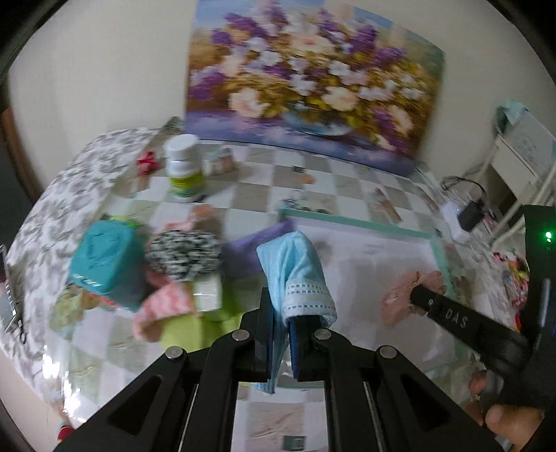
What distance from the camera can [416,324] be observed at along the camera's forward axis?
0.810 feet

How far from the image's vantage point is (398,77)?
32.1cm

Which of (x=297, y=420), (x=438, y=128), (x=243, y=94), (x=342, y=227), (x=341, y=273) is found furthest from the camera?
(x=438, y=128)

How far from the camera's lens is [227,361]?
5.9 cm

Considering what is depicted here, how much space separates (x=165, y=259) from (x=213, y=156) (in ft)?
1.013

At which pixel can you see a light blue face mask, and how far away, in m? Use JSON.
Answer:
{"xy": [295, 271], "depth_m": 0.090}

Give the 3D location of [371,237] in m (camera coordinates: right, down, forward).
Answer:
(0.158, -0.002, 0.331)

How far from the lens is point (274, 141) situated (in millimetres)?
456

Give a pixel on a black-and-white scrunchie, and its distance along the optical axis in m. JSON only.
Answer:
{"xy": [184, 254], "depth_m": 0.178}

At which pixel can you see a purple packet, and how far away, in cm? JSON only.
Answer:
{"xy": [250, 243], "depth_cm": 21.8}

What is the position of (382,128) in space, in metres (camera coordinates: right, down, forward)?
(0.250, -0.262, 0.414)

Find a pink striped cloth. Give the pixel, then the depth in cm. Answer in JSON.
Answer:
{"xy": [163, 306], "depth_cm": 18.2}

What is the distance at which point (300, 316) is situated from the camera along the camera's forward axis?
81 millimetres

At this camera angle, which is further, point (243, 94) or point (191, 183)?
point (243, 94)

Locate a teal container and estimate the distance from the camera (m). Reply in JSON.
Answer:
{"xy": [107, 261], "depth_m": 0.157}

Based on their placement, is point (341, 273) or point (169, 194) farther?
point (169, 194)

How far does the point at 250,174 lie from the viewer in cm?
38.9

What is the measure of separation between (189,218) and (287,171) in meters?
0.209

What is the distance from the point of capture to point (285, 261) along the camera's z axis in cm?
9.3

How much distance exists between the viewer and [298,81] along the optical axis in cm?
36.1

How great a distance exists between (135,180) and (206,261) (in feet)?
1.002

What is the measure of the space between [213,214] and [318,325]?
0.280 m

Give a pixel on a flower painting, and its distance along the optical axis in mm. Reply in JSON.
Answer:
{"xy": [306, 83], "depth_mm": 365}
